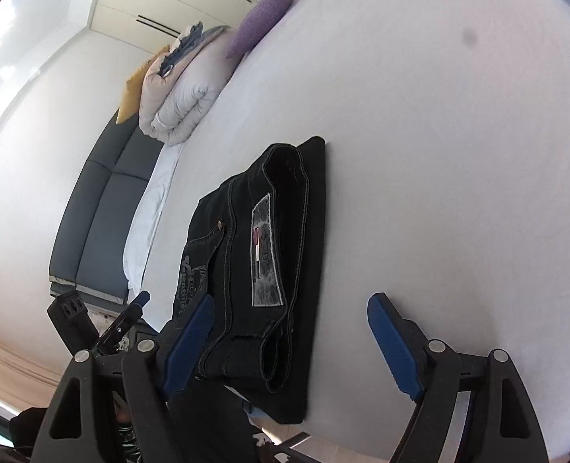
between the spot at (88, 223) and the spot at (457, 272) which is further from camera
the spot at (88, 223)
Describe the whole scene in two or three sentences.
A folded black garment with light stitching lies on a wide, pale surface that looks like a bed. Soft items in mustard, pale and purple tones are bunched at the far end, and a dark grey padded panel stands at the left. Two blue gripper fingertips on black mounts reach in from the bottom.
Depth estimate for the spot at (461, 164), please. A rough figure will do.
~4 in
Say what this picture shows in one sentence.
A gripper with blue fingertips is held over a pale bed-like surface with a folded black garment lying on it.
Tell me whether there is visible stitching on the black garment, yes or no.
Yes, light stitching runs along the black garment.
